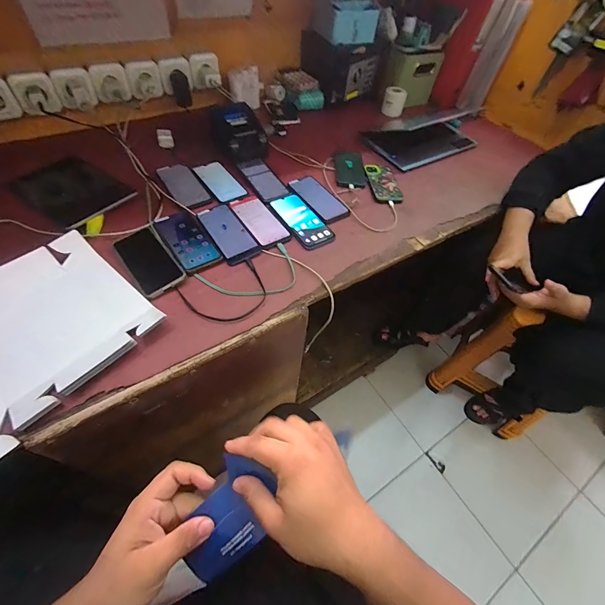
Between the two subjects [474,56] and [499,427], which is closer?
[474,56]

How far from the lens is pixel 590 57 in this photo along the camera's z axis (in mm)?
818

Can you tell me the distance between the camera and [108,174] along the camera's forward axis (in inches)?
34.35

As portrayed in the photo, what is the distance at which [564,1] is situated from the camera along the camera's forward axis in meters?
0.826

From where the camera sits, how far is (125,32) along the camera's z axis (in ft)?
2.741

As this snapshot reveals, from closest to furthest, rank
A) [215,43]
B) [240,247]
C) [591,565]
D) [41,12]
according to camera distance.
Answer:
1. [240,247]
2. [41,12]
3. [215,43]
4. [591,565]

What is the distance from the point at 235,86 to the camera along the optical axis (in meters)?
0.899

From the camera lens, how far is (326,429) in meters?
0.328

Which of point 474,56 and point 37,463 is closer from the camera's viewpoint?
point 37,463

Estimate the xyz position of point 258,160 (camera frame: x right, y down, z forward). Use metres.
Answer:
(-0.113, -0.368, 0.800)

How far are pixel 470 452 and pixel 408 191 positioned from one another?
999mm

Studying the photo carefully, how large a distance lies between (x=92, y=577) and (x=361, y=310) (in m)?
1.007

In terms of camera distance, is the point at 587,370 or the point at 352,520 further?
the point at 587,370

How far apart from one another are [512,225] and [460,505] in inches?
38.59

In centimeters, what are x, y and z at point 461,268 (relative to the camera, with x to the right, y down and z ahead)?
(53.3, -11.5, 103.8)

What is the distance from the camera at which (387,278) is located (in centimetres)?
113.6

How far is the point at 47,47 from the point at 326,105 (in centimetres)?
75.7

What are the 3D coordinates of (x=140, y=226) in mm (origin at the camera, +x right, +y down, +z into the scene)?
(-331, -157, 634)

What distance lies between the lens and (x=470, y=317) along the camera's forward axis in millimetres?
1364

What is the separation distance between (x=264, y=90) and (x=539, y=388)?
3.993 ft

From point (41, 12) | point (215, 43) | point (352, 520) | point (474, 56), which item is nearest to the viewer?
point (352, 520)

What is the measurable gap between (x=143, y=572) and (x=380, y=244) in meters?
0.633

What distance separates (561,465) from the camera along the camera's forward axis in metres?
1.323
